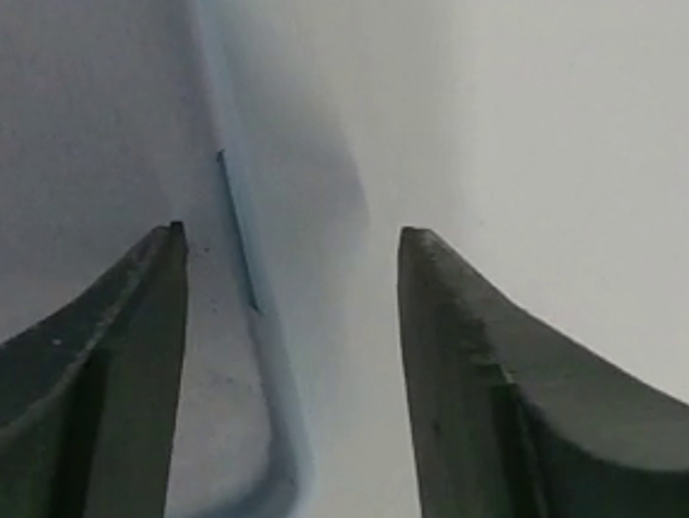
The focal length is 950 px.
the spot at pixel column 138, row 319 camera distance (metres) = 0.11
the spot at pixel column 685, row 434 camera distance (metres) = 0.07
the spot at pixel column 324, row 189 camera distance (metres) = 0.16
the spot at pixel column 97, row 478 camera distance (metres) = 0.08
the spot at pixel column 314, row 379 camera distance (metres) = 0.17
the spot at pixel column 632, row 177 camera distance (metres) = 0.18
